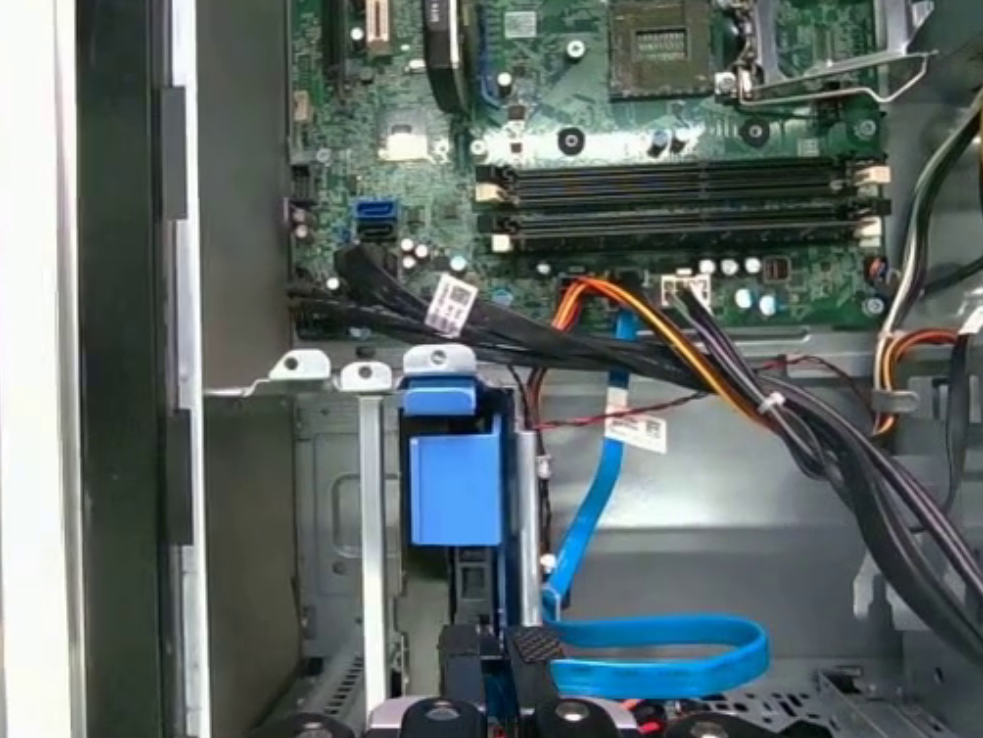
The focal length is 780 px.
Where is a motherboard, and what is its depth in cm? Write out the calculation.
Position in the image: (523, 118)
Edge pixels: (292, 106), (878, 106)
Size in pixels = 878 - 292 = 586 px
True size ~ 24.2 cm
Distance = focal length * true size / size in pixels = 780 * 24.2 / 586 = 32.2 cm
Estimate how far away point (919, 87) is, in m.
0.306
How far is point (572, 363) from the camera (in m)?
0.268
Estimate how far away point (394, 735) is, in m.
0.115
